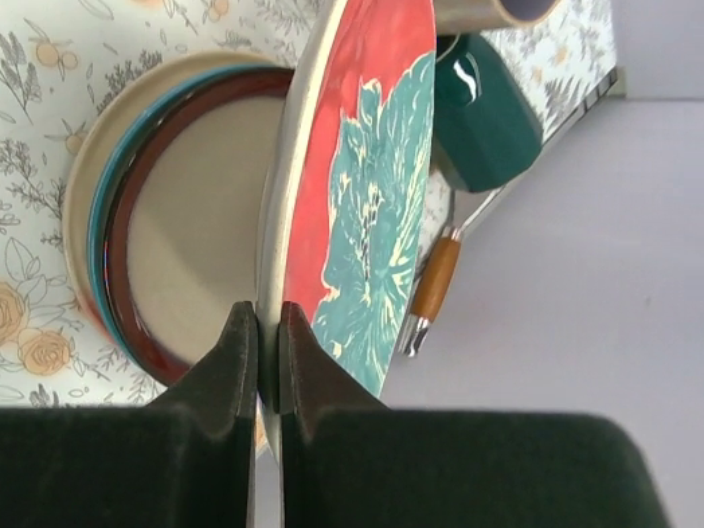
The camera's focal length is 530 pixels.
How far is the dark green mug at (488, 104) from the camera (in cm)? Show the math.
Physical span ≈ 10.5 cm
Edges: (488, 43), (488, 188)
Span in pixels = 188 - 43 = 145 px
Distance = focal length · physical span / span in pixels = 530 · 10.5 / 145 = 38.4 cm
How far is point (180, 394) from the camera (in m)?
0.081
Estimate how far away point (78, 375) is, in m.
0.322
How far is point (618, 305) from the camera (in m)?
0.430
